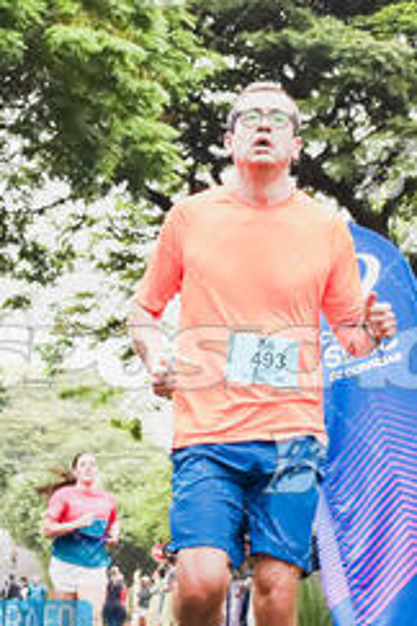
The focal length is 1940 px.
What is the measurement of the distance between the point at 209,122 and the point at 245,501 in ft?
66.1

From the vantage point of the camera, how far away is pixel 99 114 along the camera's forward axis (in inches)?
708

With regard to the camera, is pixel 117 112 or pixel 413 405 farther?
pixel 117 112

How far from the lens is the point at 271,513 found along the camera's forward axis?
4.62 metres

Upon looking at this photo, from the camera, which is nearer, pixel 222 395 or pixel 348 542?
pixel 222 395

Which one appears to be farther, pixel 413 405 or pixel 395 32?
pixel 395 32

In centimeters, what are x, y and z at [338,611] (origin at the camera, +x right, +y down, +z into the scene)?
(61, 139, 919)

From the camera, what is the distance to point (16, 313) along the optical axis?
23.9 m

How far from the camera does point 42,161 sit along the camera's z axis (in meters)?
18.6

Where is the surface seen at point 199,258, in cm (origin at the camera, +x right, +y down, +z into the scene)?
(-2, -13, 466)

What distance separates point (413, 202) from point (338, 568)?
645 inches

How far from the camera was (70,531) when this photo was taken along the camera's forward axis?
1113cm

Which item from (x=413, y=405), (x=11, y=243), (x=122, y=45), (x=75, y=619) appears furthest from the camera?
(x=11, y=243)

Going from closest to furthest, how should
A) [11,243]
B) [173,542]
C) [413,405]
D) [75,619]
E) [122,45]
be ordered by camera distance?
[173,542] < [413,405] < [75,619] < [122,45] < [11,243]

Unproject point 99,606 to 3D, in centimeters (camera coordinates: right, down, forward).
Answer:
(-64, 171, 1144)

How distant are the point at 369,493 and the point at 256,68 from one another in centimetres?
1597

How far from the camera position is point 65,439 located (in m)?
48.3

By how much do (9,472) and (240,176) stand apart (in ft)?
152

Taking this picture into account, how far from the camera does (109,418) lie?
28.1 metres

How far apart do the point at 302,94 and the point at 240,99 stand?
1982 centimetres

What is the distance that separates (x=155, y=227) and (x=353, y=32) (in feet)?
11.6

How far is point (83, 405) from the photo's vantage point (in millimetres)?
27879

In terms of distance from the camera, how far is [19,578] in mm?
47820
